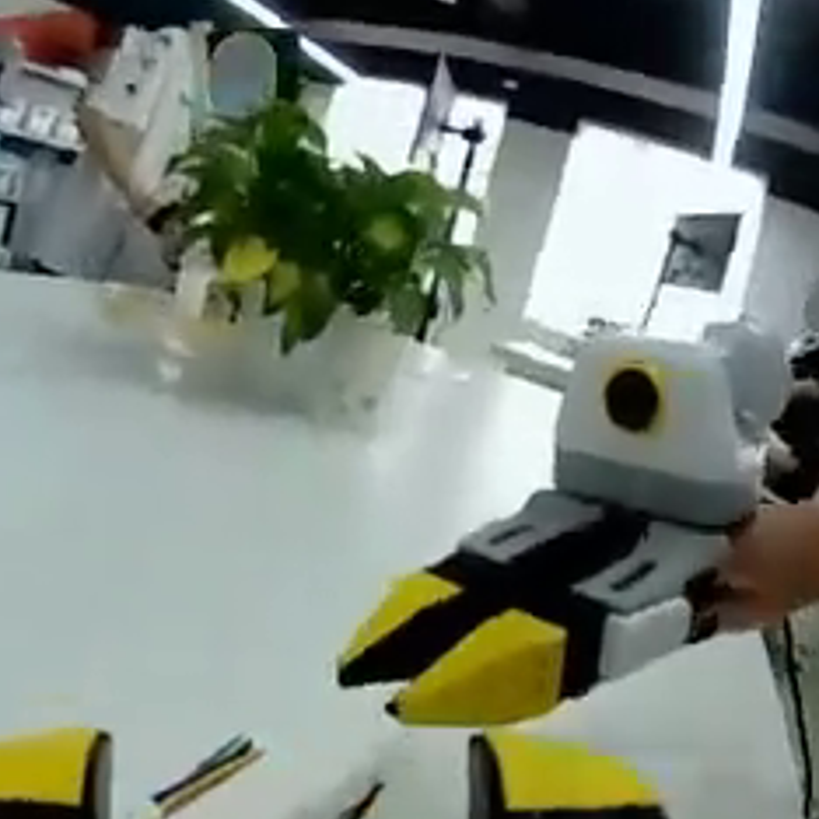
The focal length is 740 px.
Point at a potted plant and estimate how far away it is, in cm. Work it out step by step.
Pixel: (334, 260)
Edges: (270, 336), (372, 161)
Apparent span = √((372 - 270)² + (336 - 161)²) = 203 px
Physical span ≈ 21.9 cm
Distance = focal length · physical span / apparent span = 740 · 21.9 / 203 = 79.8 cm
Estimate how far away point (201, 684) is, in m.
0.298
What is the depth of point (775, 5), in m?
2.898
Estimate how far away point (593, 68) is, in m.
4.781
